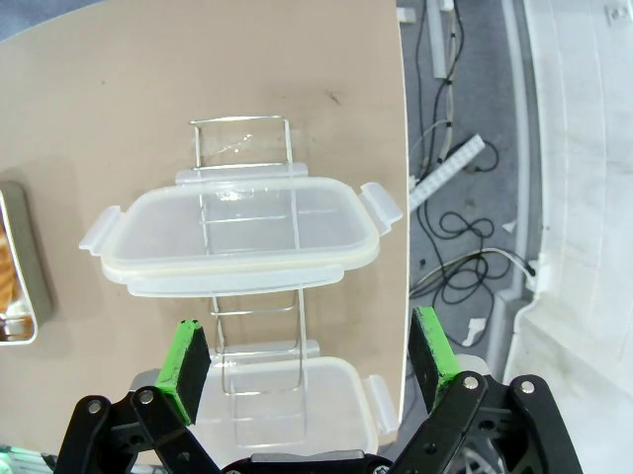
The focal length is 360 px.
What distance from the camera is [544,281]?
1330 mm

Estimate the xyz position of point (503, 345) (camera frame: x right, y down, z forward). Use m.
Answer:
(0.891, 0.494, 1.541)

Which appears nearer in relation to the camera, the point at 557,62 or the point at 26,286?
the point at 26,286

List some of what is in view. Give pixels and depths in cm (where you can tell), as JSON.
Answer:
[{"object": "floor", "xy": [464, 277], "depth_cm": 145.0}, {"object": "wire rack", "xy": [242, 128]}]

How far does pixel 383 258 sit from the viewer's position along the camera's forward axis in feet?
1.262

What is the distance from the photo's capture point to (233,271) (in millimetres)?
221

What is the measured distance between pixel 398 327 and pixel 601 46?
1263 mm

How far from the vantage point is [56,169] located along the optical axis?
1.009 ft

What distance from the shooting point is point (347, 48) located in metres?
0.329

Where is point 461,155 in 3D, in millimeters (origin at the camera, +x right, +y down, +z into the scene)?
(546, -342, 1292)

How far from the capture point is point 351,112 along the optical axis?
34.4cm

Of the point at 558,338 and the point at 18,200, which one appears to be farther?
the point at 558,338

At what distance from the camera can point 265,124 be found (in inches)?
13.16

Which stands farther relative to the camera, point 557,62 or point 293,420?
point 557,62

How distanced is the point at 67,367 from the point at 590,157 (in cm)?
152.9

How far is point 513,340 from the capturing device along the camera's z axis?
152.4 centimetres

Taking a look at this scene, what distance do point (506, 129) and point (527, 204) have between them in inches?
13.69

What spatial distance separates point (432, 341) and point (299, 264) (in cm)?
13.1
